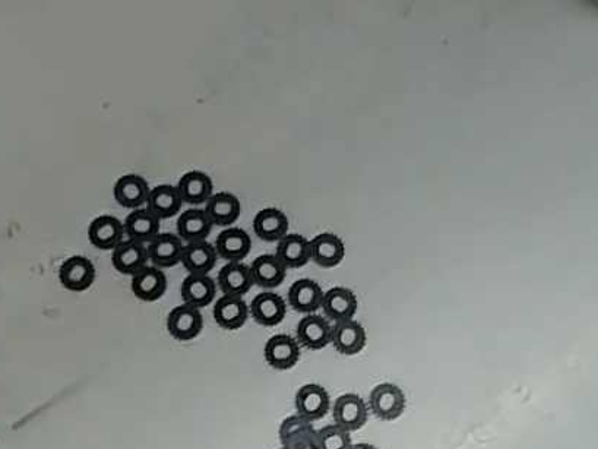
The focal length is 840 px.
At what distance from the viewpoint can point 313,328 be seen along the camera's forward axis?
25.2cm

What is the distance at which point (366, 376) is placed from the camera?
9.79 inches

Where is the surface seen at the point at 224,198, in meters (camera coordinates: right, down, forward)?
(-0.023, -0.008, 0.262)

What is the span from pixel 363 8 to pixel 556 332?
12.1 centimetres

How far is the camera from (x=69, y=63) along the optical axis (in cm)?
27.4

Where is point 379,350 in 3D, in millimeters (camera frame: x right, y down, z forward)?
(24, 38, 250)

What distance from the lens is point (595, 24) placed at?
27.9 centimetres

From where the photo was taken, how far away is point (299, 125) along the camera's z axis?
0.270 m

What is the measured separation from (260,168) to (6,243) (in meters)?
0.081

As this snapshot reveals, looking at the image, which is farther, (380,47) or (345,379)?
(380,47)

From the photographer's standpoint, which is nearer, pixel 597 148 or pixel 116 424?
pixel 116 424

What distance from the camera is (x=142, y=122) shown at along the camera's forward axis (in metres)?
0.267

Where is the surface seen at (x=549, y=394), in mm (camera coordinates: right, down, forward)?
(75, 51, 250)

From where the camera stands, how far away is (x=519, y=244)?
0.267 m

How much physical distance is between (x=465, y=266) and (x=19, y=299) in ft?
0.450

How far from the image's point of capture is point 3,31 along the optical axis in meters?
0.277

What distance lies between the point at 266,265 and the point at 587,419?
0.106 meters

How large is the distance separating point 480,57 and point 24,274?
0.523 feet

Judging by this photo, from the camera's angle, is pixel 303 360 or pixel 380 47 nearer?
pixel 303 360

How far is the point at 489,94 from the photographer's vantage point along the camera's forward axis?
27.4 centimetres

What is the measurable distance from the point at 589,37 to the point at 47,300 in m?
0.193
